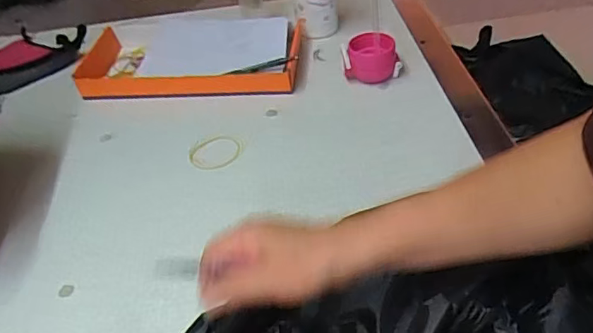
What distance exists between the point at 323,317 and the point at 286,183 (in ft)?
0.750

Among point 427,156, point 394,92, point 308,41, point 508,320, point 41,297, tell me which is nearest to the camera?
point 508,320

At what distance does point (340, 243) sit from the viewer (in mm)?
351

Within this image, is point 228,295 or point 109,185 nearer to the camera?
point 228,295

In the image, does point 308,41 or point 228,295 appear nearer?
point 228,295

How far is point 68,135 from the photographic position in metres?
0.742

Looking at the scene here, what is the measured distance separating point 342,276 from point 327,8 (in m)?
0.580

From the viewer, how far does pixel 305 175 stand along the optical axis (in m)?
0.641

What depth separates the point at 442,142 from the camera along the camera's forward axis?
65.4cm

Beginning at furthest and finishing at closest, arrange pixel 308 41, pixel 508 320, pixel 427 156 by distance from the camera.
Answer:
pixel 308 41 → pixel 427 156 → pixel 508 320

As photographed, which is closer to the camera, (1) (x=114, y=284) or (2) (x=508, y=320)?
(2) (x=508, y=320)

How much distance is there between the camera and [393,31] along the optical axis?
0.941 m

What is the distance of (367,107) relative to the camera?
0.710 meters

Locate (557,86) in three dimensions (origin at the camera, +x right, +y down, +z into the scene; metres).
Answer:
(0.616, -0.189, 1.202)

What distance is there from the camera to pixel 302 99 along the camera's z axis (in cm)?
73.5

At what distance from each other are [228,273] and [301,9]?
569 mm

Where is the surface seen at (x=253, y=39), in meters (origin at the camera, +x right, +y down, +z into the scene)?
(-0.063, -0.192, 0.800)

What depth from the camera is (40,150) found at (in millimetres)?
718

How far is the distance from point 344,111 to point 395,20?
1.043ft

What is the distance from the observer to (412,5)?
1059mm

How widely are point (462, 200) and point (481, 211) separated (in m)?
0.016

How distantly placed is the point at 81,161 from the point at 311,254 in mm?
451

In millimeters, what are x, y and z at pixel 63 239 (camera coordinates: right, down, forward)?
(-250, 78, 595)
